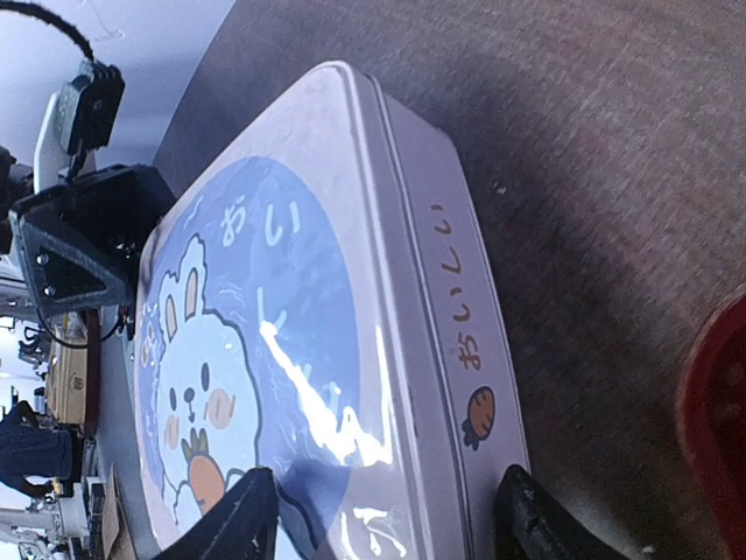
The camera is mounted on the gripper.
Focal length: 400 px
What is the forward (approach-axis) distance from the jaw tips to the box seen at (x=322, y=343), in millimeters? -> 16 mm
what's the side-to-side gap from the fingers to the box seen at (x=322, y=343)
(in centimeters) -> left 1.5 cm
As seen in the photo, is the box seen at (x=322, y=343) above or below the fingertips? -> above
